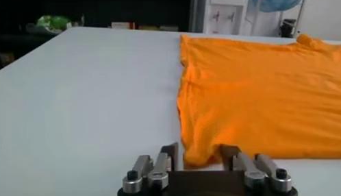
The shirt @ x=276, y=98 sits 13 inches from the camera.
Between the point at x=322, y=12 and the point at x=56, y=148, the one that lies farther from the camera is the point at x=322, y=12.
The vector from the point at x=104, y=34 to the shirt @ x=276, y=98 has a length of 18 inches.
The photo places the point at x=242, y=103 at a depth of 12 inches.
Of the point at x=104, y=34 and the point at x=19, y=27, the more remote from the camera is the point at x=19, y=27.
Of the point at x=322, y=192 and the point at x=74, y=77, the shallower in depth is the point at x=322, y=192.
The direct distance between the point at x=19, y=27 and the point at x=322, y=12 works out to 98 inches.
